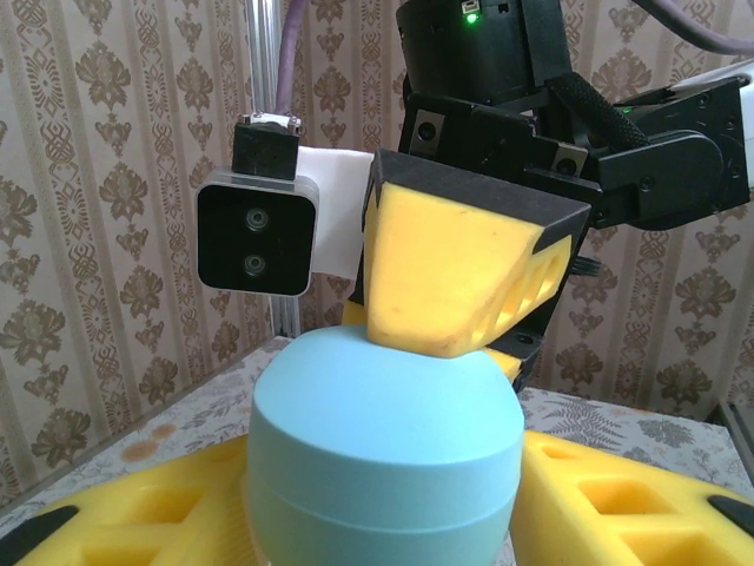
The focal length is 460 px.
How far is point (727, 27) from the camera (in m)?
0.541
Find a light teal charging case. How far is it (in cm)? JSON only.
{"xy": [385, 451], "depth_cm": 5.5}
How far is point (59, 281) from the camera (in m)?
0.521
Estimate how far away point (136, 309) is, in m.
0.618
